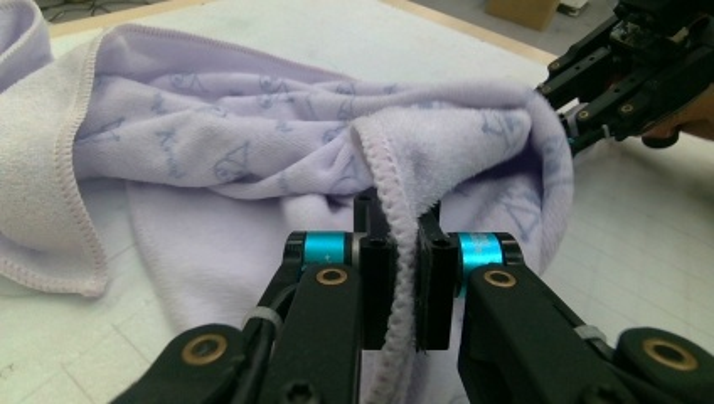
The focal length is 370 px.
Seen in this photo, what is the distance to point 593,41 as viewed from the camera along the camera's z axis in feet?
0.816

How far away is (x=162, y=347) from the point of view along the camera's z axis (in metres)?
0.149

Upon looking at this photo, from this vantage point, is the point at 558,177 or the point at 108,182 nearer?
the point at 558,177

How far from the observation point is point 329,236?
0.086m

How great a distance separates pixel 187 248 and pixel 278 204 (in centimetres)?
4.8

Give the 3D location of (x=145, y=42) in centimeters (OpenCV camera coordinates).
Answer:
(-11.6, -8.7, 19.9)

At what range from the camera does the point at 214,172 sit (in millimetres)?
179

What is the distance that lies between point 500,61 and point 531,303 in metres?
0.406

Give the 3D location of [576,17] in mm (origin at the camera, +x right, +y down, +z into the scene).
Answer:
(1673, -1408, 2764)

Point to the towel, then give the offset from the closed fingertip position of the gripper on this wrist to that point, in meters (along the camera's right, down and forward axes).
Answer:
[253, 152], offset (-0.060, -0.032, 0.065)

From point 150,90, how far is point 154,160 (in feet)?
0.145

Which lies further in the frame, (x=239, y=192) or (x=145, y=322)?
(x=239, y=192)

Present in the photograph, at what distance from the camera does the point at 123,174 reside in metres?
0.187

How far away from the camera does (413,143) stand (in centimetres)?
10.3

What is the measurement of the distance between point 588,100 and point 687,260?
0.121m

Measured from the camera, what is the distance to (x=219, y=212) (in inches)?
7.42

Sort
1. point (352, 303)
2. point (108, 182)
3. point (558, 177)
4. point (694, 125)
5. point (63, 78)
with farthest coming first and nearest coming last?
point (694, 125), point (108, 182), point (63, 78), point (558, 177), point (352, 303)

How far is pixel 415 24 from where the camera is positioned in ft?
1.471
